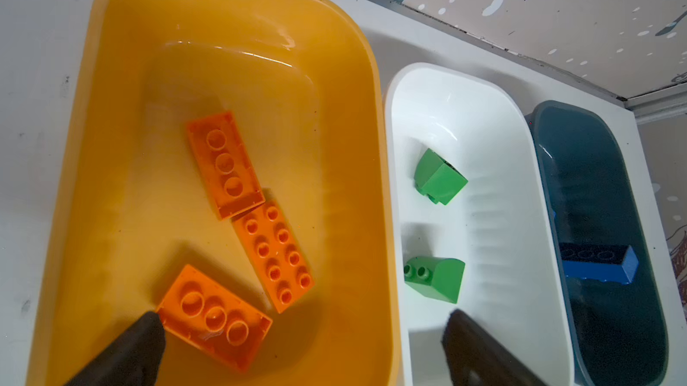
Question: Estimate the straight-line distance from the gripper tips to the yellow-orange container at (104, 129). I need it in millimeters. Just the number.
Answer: 126

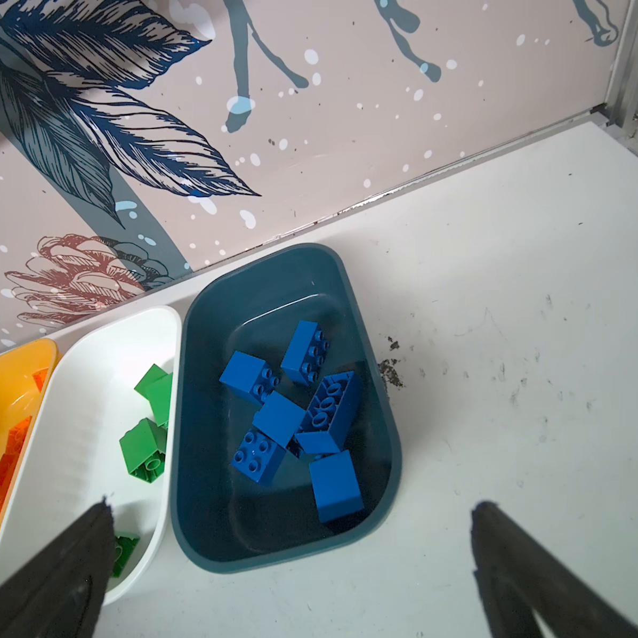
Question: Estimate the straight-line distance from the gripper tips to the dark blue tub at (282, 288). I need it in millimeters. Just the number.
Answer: 296

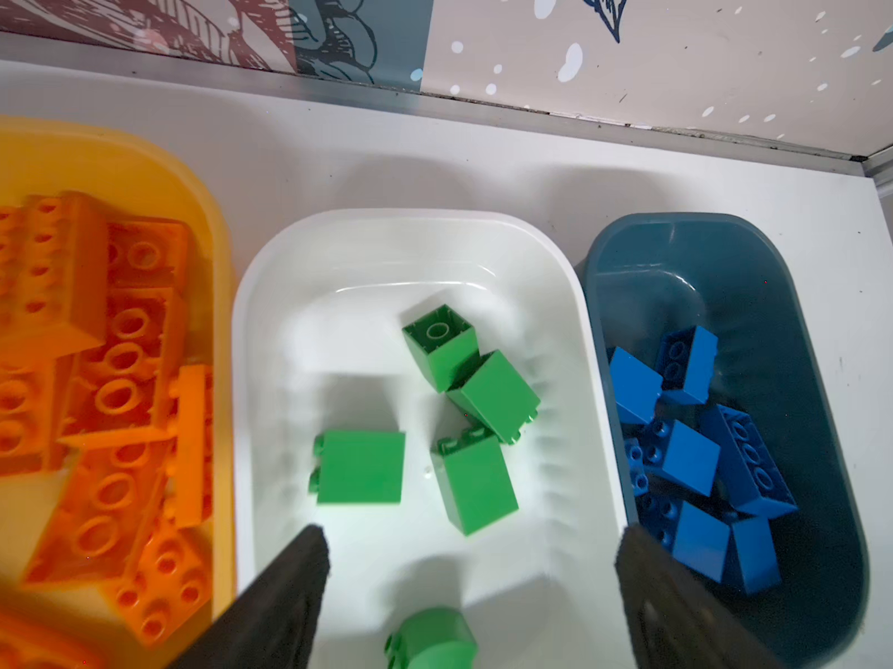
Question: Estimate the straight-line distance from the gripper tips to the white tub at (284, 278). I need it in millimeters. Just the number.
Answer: 134

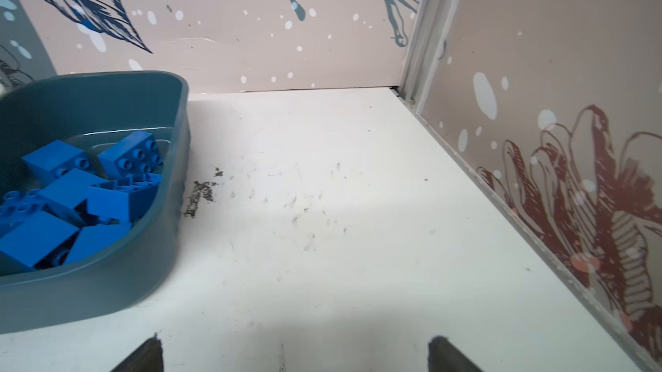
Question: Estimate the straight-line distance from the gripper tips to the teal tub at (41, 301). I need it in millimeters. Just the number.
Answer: 133

